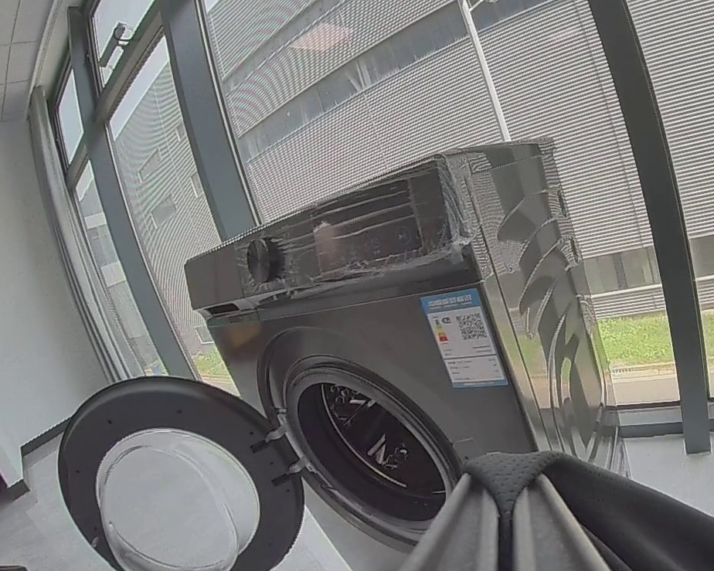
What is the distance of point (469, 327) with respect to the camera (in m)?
0.391

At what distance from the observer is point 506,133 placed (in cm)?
88.8

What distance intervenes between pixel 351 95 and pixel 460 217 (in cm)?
98.5

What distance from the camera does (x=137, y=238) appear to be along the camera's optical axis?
277.8 centimetres

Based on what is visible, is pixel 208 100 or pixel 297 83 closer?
pixel 297 83

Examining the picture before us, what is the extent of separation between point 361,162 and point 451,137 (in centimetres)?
33.5

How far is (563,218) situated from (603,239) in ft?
1.109

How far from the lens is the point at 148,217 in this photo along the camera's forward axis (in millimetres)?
2554

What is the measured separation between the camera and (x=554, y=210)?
0.553m

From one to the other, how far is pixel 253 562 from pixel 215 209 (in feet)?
4.159

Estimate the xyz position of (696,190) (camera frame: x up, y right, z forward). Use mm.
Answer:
(199, 701, 627)

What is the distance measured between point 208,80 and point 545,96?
1.419 m

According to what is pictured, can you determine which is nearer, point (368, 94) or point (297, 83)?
point (368, 94)

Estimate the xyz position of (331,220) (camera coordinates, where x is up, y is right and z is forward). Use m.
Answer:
(0.073, -0.031, 0.465)

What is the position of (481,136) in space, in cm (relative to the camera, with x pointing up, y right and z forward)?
(37.8, 29.8, 93.8)

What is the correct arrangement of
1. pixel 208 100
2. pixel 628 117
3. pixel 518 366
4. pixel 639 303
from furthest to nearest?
pixel 208 100 > pixel 639 303 > pixel 628 117 > pixel 518 366

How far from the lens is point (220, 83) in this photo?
165.2 centimetres

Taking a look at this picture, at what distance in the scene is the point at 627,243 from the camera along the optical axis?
776 mm

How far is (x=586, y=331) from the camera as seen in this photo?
1.915 feet

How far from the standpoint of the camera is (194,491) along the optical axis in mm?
688

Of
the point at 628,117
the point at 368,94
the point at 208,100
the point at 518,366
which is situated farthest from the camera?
the point at 208,100

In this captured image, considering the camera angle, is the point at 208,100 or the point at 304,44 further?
the point at 208,100

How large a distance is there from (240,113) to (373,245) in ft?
4.737
